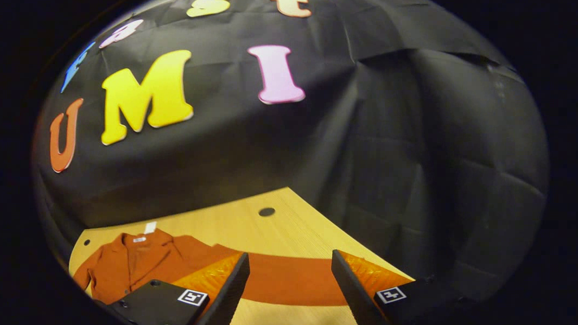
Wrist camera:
Who is nearer to the camera, the tabletop at 246,221 or the outstretched sleeve at 289,281? Reply in plain English.
=> That's the outstretched sleeve.
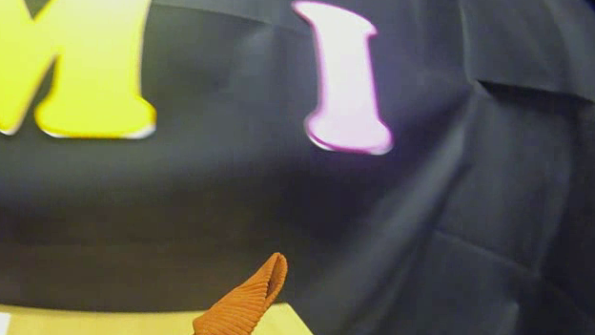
Who is nearer to the camera, the spot at 121,54 or the spot at 391,49? Reply in plain English.
=> That's the spot at 121,54.
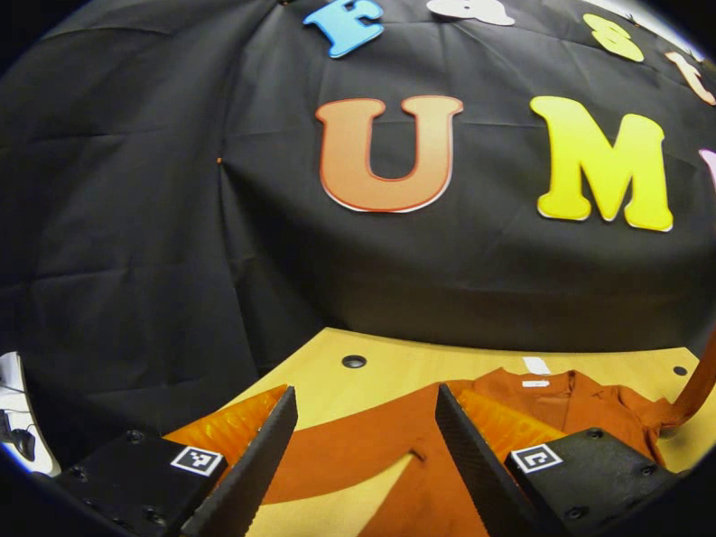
Who is nearer to the camera, the spot at 531,137 or the spot at 549,345? Reply in plain English.
=> That's the spot at 531,137.
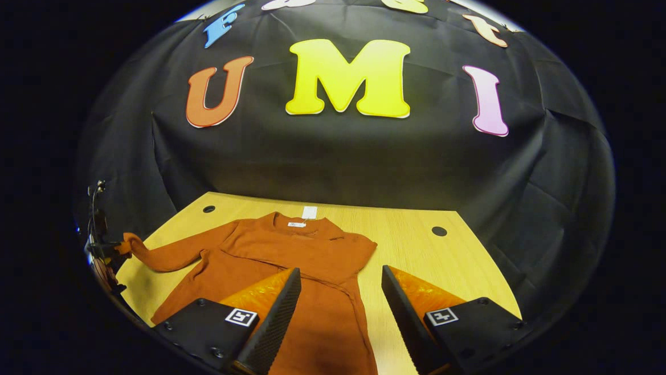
Who is nearer to the camera, the desk at 467,269 or the spot at 410,211? Reply in plain English.
=> That's the desk at 467,269.
